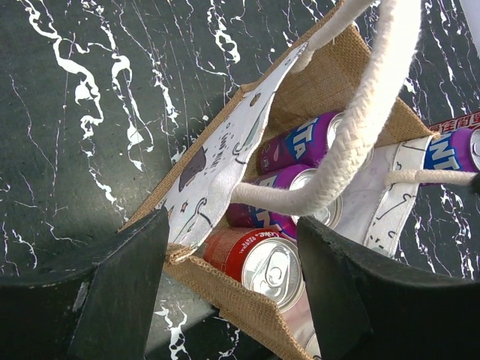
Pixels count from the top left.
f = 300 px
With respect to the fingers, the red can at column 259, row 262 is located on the right.
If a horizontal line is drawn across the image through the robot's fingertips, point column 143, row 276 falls below it.
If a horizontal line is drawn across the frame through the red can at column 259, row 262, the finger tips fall above it.
